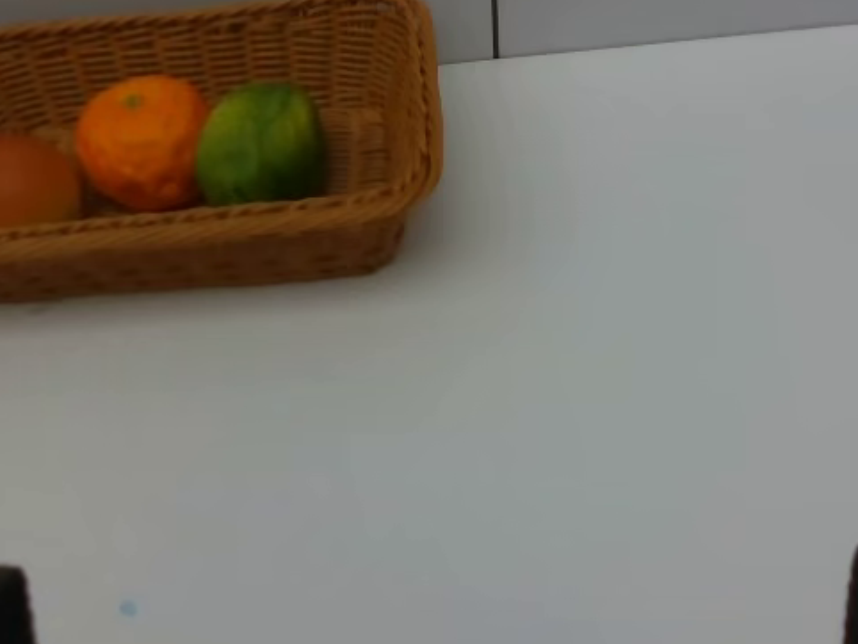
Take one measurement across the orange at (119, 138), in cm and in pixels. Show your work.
Real size ≈ 6.5 cm
Edges: (75, 133), (197, 149)
Size in pixels = √((197 − 75)² + (149 − 133)²) = 123 px
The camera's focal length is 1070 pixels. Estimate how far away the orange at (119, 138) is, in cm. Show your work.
Distance from the camera = focal length × real size / size in pixels = 1070 × 6.5 / 123 = 56.5 cm
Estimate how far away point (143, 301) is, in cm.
55.3
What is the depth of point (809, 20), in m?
0.651
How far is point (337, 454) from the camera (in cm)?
47.1
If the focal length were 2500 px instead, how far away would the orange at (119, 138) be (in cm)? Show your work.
Distance from the camera = focal length × real size / size in pixels = 2500 × 6.5 / 123 = 132.1 cm
